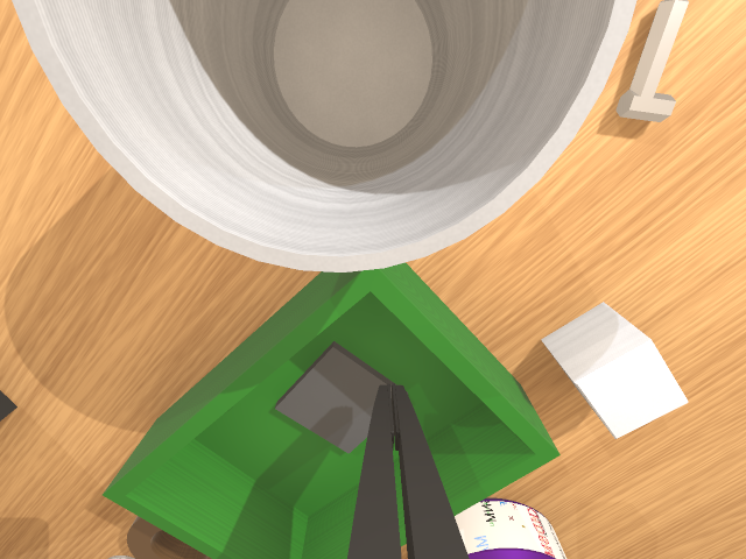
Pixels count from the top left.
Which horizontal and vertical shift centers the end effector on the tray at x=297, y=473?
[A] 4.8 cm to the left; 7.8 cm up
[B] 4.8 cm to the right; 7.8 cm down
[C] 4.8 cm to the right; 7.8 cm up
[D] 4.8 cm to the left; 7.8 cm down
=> D
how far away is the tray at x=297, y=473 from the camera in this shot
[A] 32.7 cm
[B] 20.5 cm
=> B
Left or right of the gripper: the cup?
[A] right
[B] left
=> B
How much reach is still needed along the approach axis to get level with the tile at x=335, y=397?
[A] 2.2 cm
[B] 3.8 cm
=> A
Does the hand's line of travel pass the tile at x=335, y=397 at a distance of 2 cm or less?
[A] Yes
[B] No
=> B
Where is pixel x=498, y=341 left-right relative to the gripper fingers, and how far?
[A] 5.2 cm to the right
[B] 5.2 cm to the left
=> A
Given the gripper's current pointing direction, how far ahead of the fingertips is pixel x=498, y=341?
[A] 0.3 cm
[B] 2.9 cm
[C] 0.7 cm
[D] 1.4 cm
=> B
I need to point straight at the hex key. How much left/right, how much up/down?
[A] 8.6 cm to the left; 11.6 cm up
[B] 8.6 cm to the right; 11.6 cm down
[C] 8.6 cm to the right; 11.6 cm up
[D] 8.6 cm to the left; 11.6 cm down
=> C
